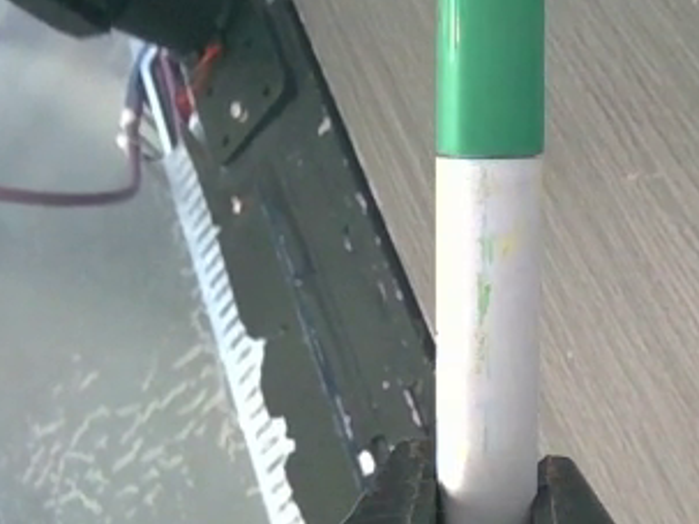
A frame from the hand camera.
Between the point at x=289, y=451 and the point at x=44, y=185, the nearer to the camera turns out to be the point at x=289, y=451.
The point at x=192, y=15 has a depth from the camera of 0.59 meters.
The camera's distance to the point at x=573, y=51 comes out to 0.42 meters.
